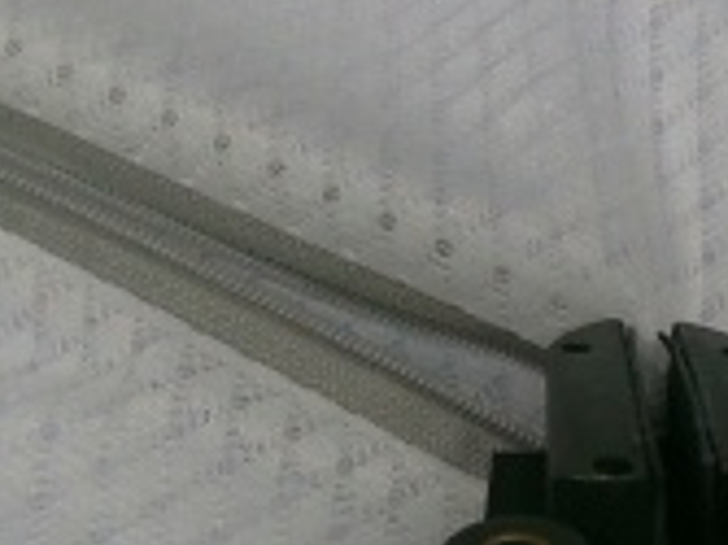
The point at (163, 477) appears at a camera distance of 13.2 cm.
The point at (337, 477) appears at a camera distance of 12.4 cm.
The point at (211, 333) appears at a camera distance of 13.8 cm.
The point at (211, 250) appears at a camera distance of 13.9 cm.
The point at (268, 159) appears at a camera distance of 13.8 cm.
